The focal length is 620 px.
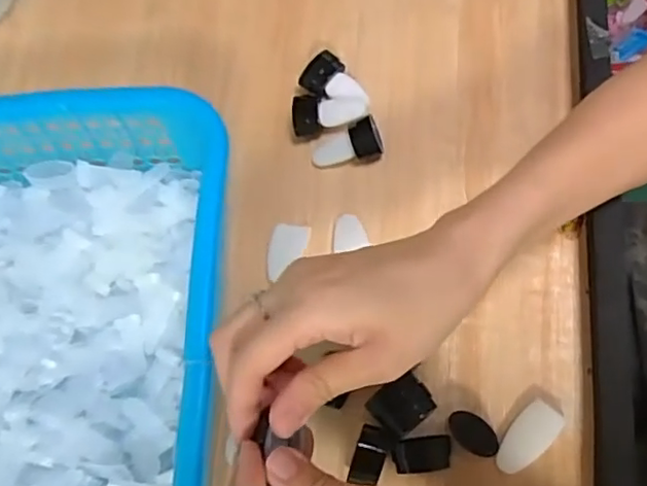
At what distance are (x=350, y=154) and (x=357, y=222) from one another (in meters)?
0.050

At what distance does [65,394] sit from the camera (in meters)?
0.420

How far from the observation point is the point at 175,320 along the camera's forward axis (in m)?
0.412

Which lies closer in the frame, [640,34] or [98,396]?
[98,396]

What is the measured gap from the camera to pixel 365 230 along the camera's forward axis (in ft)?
1.385

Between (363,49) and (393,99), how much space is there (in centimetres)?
5.2

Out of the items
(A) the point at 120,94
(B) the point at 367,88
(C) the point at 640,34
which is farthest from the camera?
(C) the point at 640,34

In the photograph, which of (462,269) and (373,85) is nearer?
(462,269)

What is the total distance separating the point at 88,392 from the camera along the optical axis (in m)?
0.418

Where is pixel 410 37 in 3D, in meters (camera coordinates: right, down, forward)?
(0.069, -0.158, 0.481)

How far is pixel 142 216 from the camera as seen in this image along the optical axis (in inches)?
17.21

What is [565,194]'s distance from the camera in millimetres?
306

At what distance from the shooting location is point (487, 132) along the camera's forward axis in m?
0.432

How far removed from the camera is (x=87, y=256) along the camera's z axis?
434 millimetres

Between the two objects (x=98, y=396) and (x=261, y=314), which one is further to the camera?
(x=98, y=396)

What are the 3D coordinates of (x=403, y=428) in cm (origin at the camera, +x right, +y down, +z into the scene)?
(4.8, 11.0, 36.2)

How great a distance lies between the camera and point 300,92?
0.470 metres

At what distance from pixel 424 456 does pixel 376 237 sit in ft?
0.482

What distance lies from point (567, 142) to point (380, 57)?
7.90 inches

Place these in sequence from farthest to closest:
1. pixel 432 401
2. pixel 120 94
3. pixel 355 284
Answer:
pixel 120 94
pixel 432 401
pixel 355 284

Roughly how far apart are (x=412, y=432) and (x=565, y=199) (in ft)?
0.537

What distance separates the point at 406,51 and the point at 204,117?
16.6 cm

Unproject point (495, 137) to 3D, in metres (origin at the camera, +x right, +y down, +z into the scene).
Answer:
(0.123, -0.075, 0.430)
